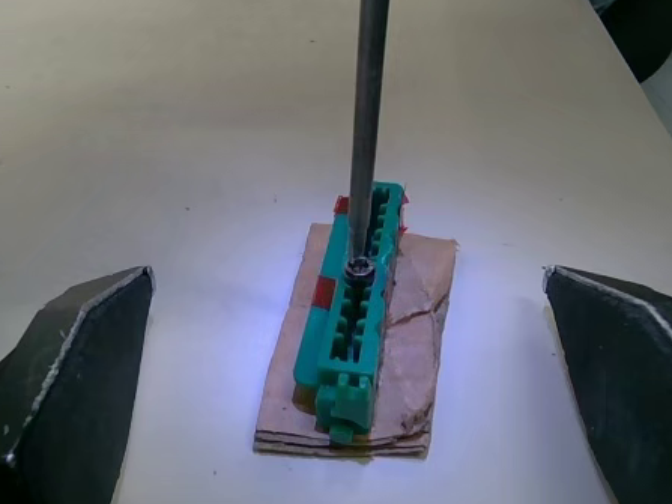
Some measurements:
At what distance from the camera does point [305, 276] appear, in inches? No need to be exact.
about 4 inches

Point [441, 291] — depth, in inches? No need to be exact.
about 4 inches

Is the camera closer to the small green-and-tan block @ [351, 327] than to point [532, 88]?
yes

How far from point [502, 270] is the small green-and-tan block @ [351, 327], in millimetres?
about 38 millimetres

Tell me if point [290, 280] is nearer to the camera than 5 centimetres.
no

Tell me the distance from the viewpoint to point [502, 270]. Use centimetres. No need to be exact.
about 12 centimetres

